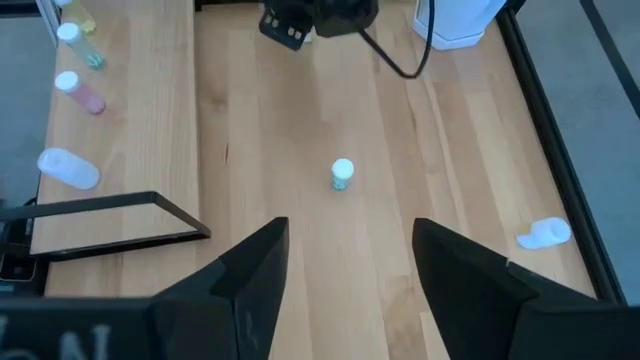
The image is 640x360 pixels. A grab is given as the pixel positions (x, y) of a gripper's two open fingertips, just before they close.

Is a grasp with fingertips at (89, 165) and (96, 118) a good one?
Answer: No

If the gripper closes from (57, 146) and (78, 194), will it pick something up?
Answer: Yes

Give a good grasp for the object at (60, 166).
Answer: [[55, 188], [85, 151]]

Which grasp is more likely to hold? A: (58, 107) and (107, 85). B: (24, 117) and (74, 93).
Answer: A

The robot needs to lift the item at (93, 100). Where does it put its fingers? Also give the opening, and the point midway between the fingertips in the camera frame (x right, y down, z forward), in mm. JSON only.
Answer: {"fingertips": [[66, 106], [97, 83]], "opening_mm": 48, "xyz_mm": [-305, -106, 410]}

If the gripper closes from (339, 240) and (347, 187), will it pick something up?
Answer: No

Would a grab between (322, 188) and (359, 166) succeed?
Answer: Yes

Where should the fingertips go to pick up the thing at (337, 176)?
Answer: [[324, 171], [357, 181]]

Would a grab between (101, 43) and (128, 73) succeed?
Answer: No

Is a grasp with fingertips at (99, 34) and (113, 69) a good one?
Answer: No

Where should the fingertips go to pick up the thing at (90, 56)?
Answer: [[59, 64], [101, 29]]

